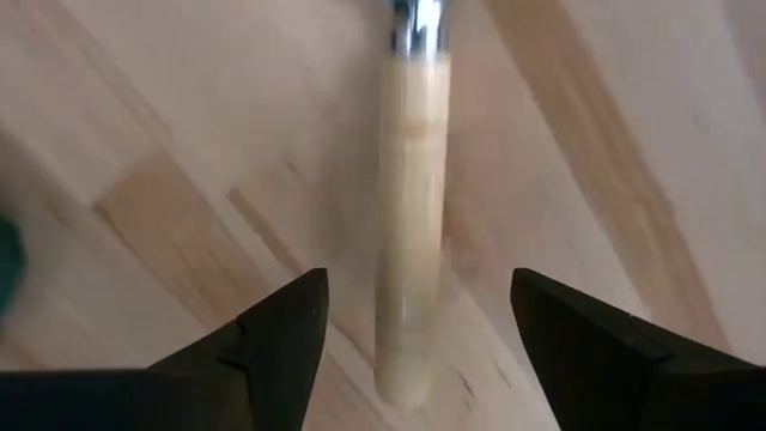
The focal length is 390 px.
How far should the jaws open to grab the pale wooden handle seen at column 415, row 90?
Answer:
I'd put it at 15mm.
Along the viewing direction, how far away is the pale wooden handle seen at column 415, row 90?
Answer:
The pale wooden handle seen at column 415, row 90 sits about 91mm away.
